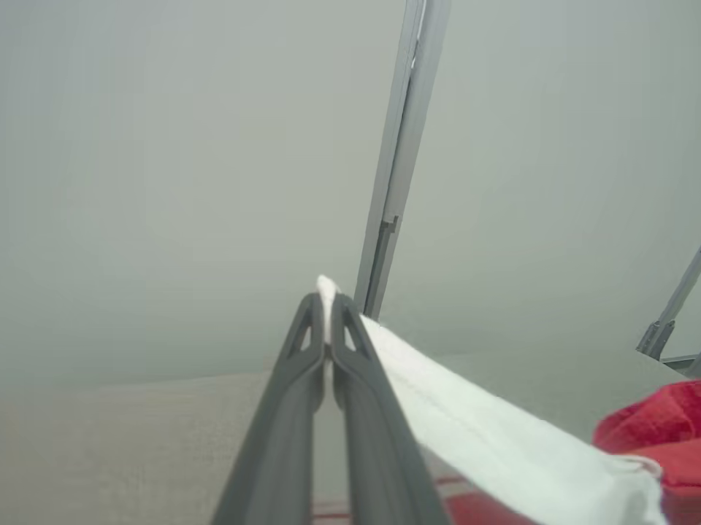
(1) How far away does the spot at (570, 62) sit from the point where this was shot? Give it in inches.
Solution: The z-distance from the camera to the spot at (570, 62) is 26.9 in.
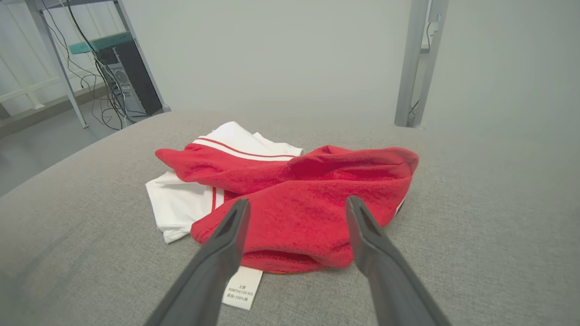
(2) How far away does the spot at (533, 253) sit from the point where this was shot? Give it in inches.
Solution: The z-distance from the camera to the spot at (533, 253) is 6.9 in.
